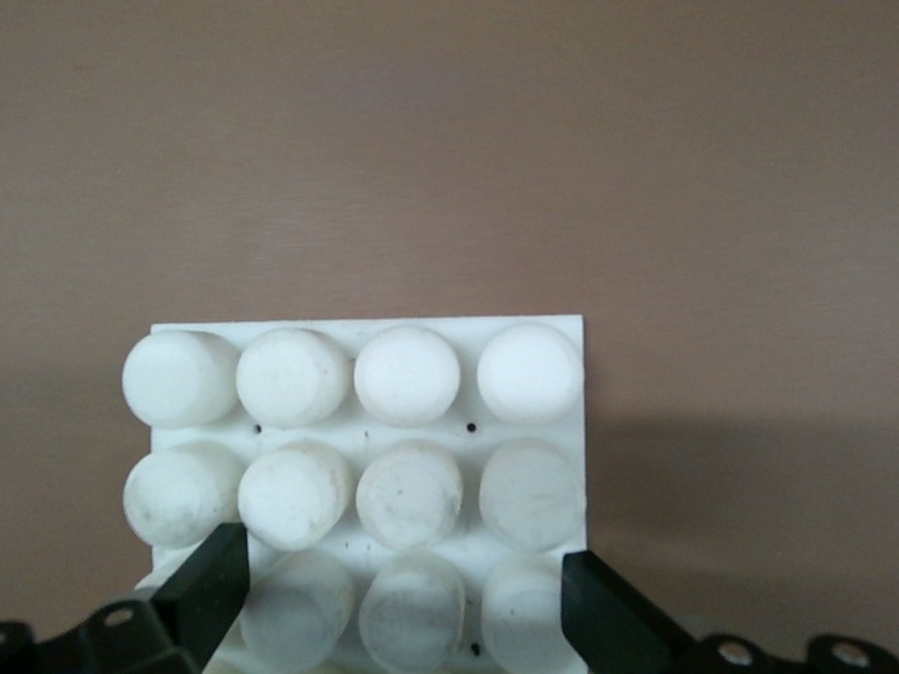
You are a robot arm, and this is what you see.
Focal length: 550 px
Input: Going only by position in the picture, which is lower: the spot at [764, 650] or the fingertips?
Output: the spot at [764, 650]
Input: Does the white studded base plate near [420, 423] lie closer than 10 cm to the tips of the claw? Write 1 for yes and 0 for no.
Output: 1
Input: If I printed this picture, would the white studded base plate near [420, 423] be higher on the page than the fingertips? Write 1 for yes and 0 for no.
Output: 1
